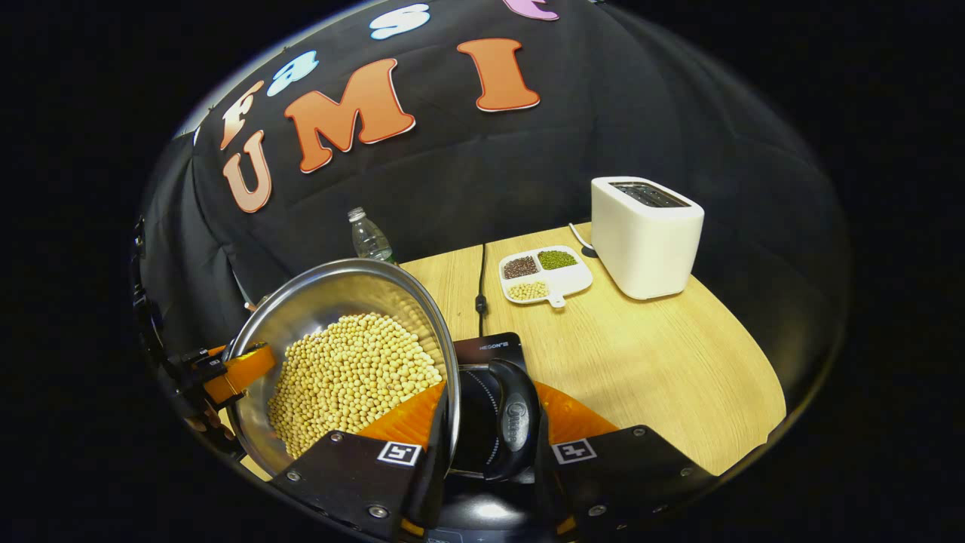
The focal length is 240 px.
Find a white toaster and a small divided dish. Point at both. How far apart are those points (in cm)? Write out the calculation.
White toaster: at (648, 219), depth ≈ 22.4 cm
Small divided dish: at (568, 280), depth ≈ 37.2 cm
Gap in the image plane ≈ 9.7 cm
Depth gap = 37.2 − 22.4 = 14.8 cm
Straight-line distance = √(gap in the image plane² + depth gap²) = √(9.7² + 14.8²) = 17.7 cm
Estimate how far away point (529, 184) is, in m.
0.58
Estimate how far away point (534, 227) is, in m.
0.66
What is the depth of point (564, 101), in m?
0.41
